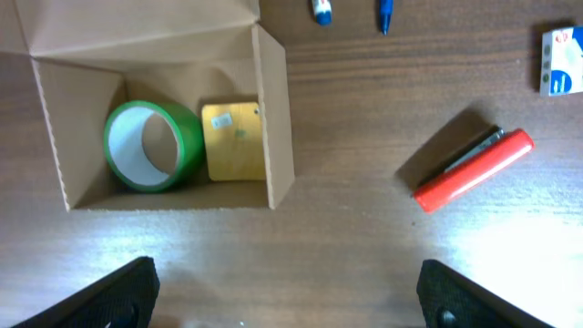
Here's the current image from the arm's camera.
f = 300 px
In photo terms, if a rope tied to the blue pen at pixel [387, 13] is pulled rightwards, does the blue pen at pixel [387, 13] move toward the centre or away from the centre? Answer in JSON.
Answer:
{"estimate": "away from the centre"}
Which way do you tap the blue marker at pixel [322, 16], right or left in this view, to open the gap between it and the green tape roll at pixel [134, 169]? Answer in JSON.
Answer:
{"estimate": "right"}
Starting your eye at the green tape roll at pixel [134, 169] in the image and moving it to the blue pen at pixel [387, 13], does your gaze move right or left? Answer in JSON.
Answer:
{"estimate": "right"}
